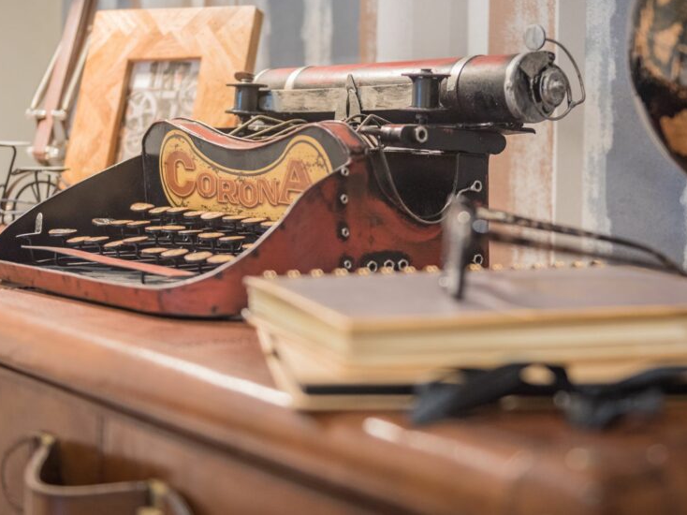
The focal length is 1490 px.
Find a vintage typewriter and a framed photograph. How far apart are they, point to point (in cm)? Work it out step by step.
Vintage typewriter: at (286, 182), depth ≈ 77.3 cm
Framed photograph: at (155, 77), depth ≈ 112.2 cm
Offset in the image plane ≈ 13.7 cm
Depth offset = 112.2 - 77.3 = 34.9 cm
Straight-line distance = sqrt(offset in the image plane^2 + depth offset^2) = sqrt(13.7^2 + 34.9^2) = 37.5 cm
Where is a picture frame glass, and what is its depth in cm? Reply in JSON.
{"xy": [156, 99], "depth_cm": 111.1}
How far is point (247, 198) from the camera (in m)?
0.80
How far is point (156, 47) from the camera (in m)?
1.12
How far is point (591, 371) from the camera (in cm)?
55.5
